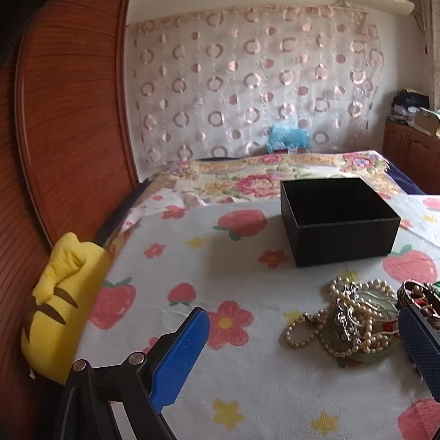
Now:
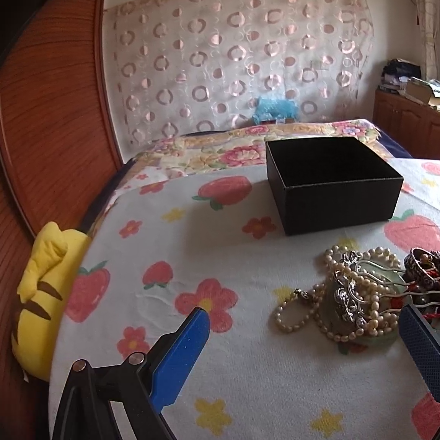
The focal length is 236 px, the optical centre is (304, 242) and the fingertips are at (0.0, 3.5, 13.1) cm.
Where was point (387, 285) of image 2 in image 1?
[381, 311]
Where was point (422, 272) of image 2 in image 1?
[411, 302]
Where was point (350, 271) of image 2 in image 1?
[349, 299]
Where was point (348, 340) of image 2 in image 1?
[345, 355]
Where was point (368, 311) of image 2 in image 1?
[363, 333]
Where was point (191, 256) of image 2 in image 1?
[213, 280]
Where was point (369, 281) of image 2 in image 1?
[364, 308]
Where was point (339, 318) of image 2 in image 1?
[339, 338]
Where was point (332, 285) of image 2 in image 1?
[334, 310]
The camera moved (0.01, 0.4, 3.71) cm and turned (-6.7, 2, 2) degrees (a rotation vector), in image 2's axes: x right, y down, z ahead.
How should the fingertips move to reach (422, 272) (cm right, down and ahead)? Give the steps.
Same point in image 1: (411, 302)
Lens distortion: significant, but it mostly cancels in the depth
Without the rotation = (411, 302) rotated by (6.7, -2, -2) degrees = (401, 269)
Parallax in x = 401 − 422 = -21 px
Pixels from centre = 401 − 304 = 97 px
Depth = (focal length × move right − pixels from centre × move ahead) ÷ parallax = (236 × 0.01 − 97 × 3.71) ÷ (-21) = (2.36 − 359.87) ÷ (-21) = -357.51 ÷ (-21) = 17.0 cm
Right of the camera ≈ 9.4 cm
Down from the camera ≈ 2.5 cm
Offset = (right, down, depth) − fingertips = (9.4, 2.5, 17.0) − (0.0, 3.5, 13.1) = (9.4, -1.0, 3.9) cm
Between the fingers? no
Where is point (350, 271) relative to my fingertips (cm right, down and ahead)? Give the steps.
Same point in image 1: (349, 299)
Lens distortion: small
Without the rotation = (349, 299) rotated by (6.7, -2, -2) degrees = (341, 269)
Parallax in x = 341 − 350 = -9 px, too small to triangulate
Estimated depth ≈ 17.2 cm
Right of the camera = (x − centre x) × depth ÷ focal length = (350 − 304) × 17.2 ÷ 236 = 3.4 cm
Down from the camera = (y − centre y) × depth ÷ focal length = (271 − 242) × 17.2 ÷ 236 = 2.1 cm
Offset = (right, down, depth) − fingertips = (3.4, 2.1, 17.2) − (0.0, 3.5, 13.1) = (3.4, -1.4, 4.1) cm
Between the fingers? no
